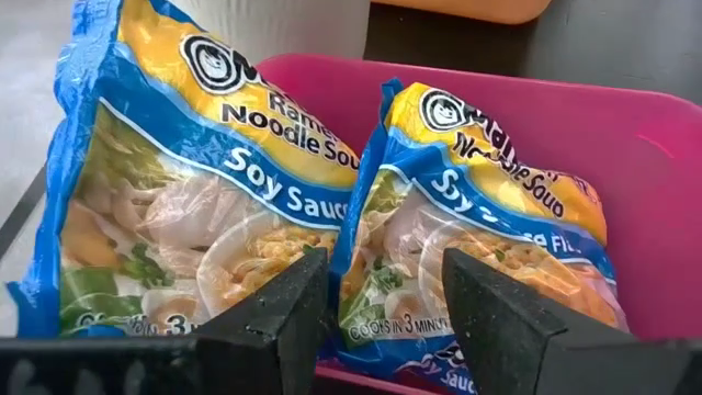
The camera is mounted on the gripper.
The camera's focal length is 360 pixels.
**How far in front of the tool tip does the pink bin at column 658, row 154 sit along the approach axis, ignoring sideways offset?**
Approximately 5 centimetres

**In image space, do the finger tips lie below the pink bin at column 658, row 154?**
Yes

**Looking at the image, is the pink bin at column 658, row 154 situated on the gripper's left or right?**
Right

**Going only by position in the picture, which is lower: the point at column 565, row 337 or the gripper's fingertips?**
The point at column 565, row 337

